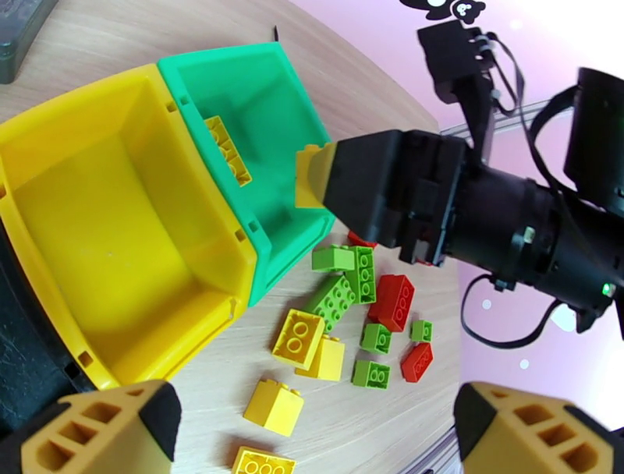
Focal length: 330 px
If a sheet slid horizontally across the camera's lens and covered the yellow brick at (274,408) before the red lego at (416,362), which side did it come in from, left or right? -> left
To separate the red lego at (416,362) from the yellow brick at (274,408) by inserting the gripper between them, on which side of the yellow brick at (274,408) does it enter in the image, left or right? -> right
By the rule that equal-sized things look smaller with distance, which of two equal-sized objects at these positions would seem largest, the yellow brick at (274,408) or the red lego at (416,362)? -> the yellow brick
